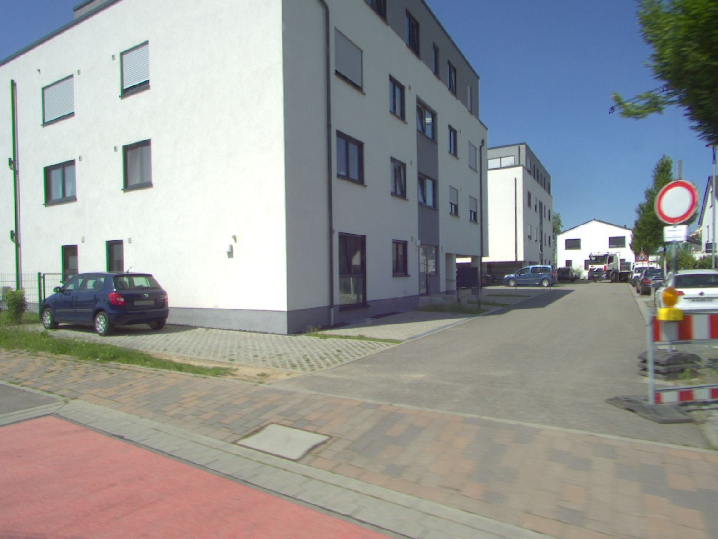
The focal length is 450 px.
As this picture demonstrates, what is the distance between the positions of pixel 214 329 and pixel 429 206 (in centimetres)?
1105

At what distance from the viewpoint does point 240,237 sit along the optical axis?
11673 mm

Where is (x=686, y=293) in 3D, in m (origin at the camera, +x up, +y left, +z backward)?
(-0.60, -8.64, -11.86)

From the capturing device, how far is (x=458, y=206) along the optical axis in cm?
2263

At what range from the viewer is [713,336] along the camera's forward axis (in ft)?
15.7

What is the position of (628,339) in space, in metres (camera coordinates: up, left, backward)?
(-1.53, -6.13, -10.19)

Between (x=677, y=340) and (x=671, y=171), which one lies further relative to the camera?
(x=671, y=171)

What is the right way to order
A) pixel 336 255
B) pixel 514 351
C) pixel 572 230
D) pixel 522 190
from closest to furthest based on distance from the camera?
pixel 514 351
pixel 336 255
pixel 522 190
pixel 572 230

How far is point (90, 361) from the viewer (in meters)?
7.67

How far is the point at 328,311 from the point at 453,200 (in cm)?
1183

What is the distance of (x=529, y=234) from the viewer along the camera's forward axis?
40241 mm

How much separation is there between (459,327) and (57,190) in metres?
15.8

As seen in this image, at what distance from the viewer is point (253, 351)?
838cm

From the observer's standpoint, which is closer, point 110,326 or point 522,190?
point 110,326

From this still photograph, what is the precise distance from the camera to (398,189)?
16627mm

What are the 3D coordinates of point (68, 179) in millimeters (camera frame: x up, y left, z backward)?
(3168, 10644, -16309)

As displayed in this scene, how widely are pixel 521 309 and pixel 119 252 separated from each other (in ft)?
47.6

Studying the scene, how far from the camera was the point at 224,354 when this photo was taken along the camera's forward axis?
8.21m

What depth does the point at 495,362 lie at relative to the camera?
7.47 meters

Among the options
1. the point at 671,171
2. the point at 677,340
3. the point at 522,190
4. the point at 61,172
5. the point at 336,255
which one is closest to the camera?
the point at 677,340

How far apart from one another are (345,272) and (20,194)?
1403 cm

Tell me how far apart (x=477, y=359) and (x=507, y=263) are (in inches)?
1617

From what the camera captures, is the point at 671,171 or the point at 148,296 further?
the point at 671,171
